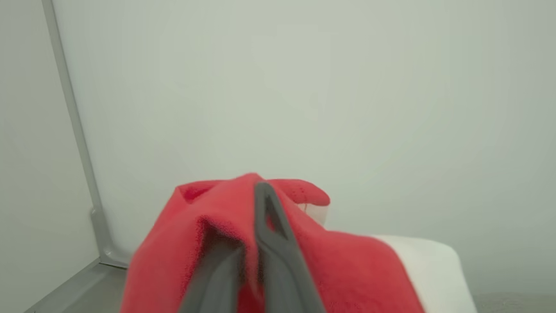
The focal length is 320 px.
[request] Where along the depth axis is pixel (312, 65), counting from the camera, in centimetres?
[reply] 53.6 centimetres
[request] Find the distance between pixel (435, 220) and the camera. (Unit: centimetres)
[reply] 54.3 centimetres
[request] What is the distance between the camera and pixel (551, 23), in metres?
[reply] 0.443 metres
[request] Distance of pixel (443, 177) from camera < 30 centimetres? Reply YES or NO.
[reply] NO
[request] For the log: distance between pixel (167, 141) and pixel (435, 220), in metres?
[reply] 0.519 metres
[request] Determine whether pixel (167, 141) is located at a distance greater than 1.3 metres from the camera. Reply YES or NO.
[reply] NO
